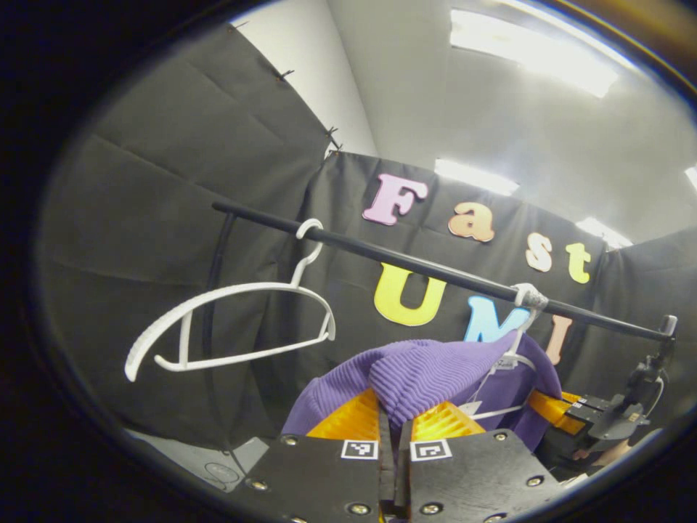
distance camera the purple sweater @ (424,374)
Report lengths in inches. Answer in a sentence. -> The purple sweater @ (424,374) has a depth from the camera of 4.0 inches.
distance camera pixel (446,199)
Report lengths in inches. Answer in a sentence. -> Pixel (446,199) has a depth from the camera of 42.9 inches.
distance camera pixel (202,284)
Report lengths in inches. Answer in a sentence. -> Pixel (202,284) has a depth from the camera of 30.7 inches.
distance camera pixel (298,356)
Report lengths in inches. Answer in a sentence. -> Pixel (298,356) has a depth from the camera of 38.9 inches.
distance camera pixel (250,198)
Report lengths in inches. Answer in a sentence. -> Pixel (250,198) has a depth from the camera of 35.3 inches.
